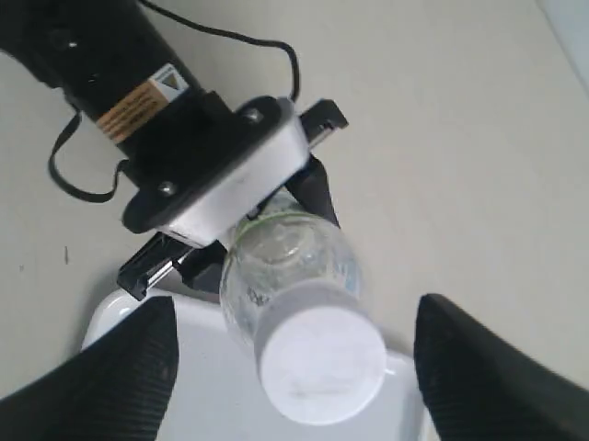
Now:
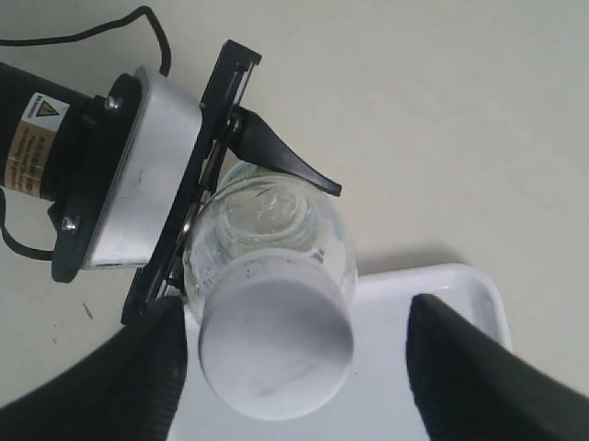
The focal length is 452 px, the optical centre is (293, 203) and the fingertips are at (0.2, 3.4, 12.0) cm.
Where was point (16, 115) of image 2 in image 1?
[143, 72]
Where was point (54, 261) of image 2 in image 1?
[134, 210]
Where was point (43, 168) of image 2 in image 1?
[142, 124]
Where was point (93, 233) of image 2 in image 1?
[176, 203]
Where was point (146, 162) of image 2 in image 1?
[255, 170]
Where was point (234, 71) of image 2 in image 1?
[320, 123]
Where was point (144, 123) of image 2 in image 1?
[271, 143]
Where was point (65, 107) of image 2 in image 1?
[185, 87]
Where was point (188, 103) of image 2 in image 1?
[302, 141]
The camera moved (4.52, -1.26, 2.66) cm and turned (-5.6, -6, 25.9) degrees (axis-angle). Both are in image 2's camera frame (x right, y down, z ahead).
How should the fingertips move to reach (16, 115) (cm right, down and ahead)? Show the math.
In image 1: (143, 72)
Lens distortion: small
Without the rotation = (143, 72) rotated by (5.6, 6, -25.9) degrees = (138, 98)
Shift in x = 138 - 16 = 122 px
Pixels from centre = 138 - 293 = -155 px
Depth = (focal length * move right - pixels from centre * move ahead) / shift = (452 * 4.52 - (-155) * 2.66) / 122 = (2043.04 - (-412.3)) / 122 = 2455.34 / 122 = 20.1 cm
Right of the camera = (x - centre x) * depth / focal length = (16 - 293) * 20.1 / 452 = -12.3 cm
Down from the camera = (y - centre y) * depth / focal length = (115 - 203) * 20.1 / 452 = -3.9 cm
Offset = (right, down, depth) - fingertips = (-12.3, -3.9, 20.1) - (0.2, 3.4, 12.0) = (-12.5, -7.3, 8.1) cm
Between the fingers? no
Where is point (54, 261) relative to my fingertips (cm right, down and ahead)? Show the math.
In image 1: (134, 210)
Lens distortion: small
Without the rotation = (134, 210) rotated by (5.6, 6, -25.9) degrees = (193, 224)
Shift in x = 193 - 54 = 139 px
Pixels from centre = 193 - 293 = -100 px
Depth = (focal length * move right - pixels from centre * move ahead) / shift = (452 * 4.52 - (-100) * 2.66) / 139 = (2043.04 - (-266)) / 139 = 2309.04 / 139 = 16.6 cm
Right of the camera ~ -8.6 cm
Down from the camera ~ 2.1 cm
Offset = (right, down, depth) - fingertips = (-8.6, 2.1, 16.6) - (0.2, 3.4, 12.0) = (-8.8, -1.3, 4.6) cm
Between the fingers? no
